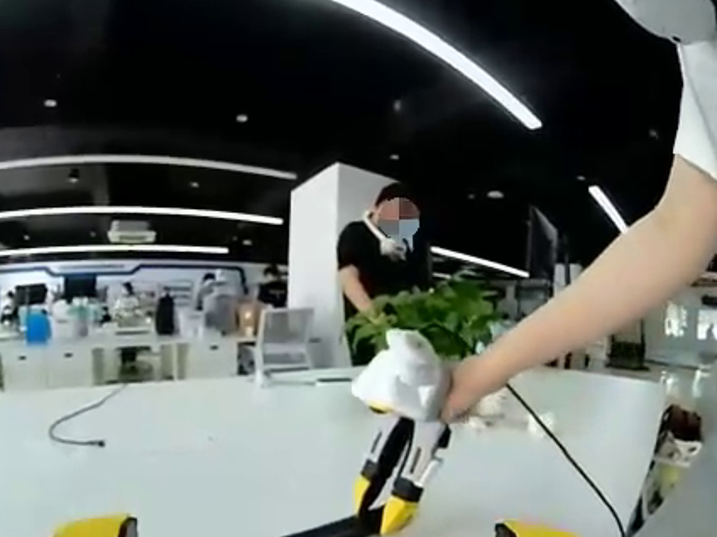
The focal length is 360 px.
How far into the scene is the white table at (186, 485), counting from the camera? About 13.7 inches
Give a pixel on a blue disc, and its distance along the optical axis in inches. Not visible
